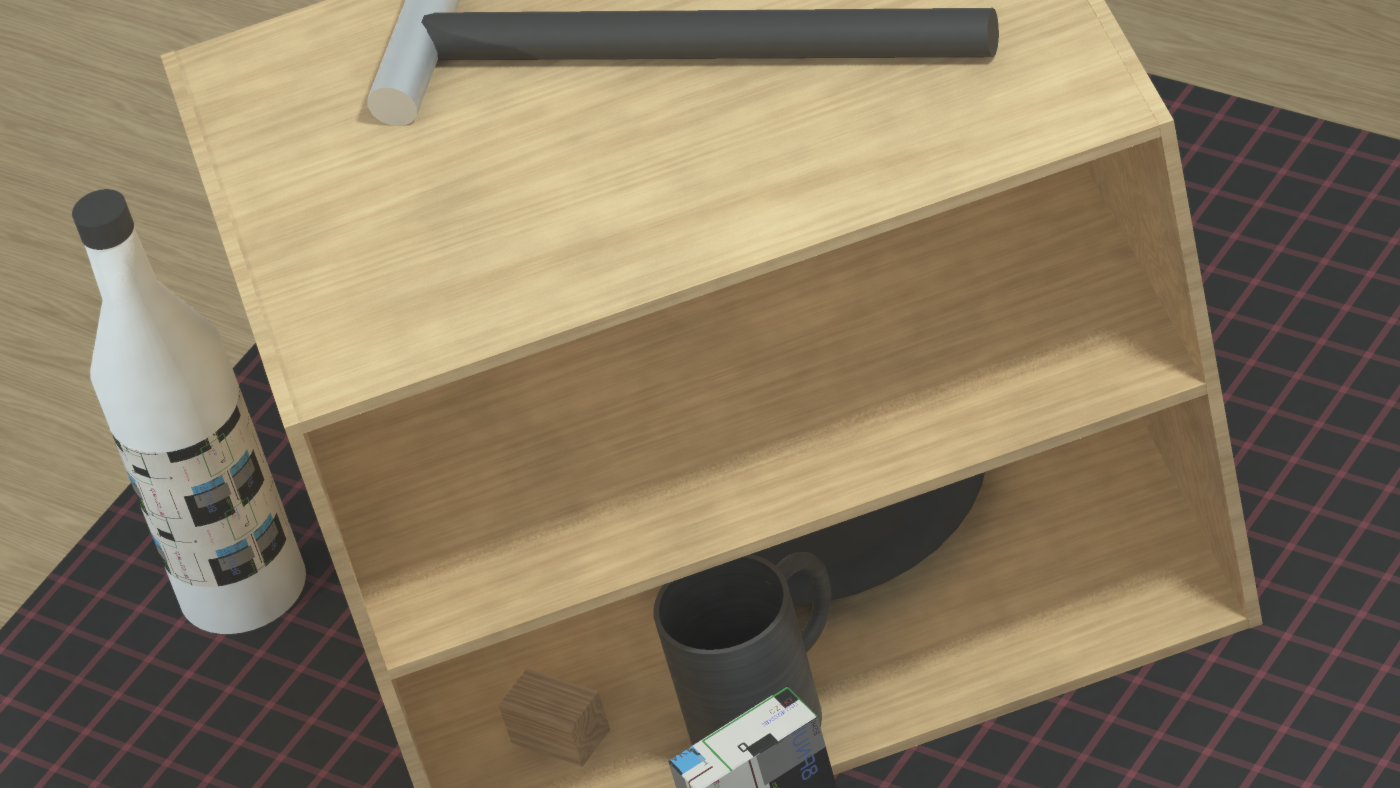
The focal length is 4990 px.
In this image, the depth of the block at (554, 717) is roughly 9 ft.
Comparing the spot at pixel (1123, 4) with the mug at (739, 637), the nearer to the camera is the mug at (739, 637).
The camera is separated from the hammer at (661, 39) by 8 ft.
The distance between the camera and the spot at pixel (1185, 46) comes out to 15 ft.
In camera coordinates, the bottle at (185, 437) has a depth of 9 ft.
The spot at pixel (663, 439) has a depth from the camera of 9 ft.
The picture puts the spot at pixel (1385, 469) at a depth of 9 ft.
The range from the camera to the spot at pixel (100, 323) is 9 ft.
